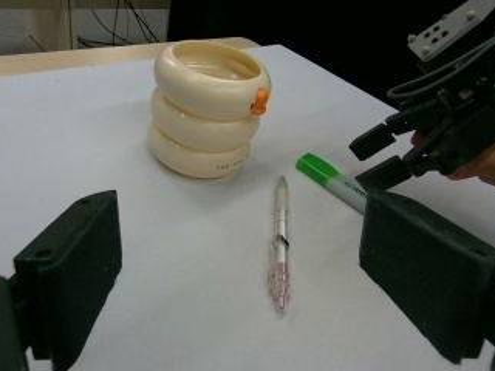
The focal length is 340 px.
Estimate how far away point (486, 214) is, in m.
0.38
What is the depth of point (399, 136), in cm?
46.6
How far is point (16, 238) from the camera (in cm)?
22.9
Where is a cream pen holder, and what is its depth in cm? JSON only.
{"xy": [214, 84], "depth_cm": 25.2}
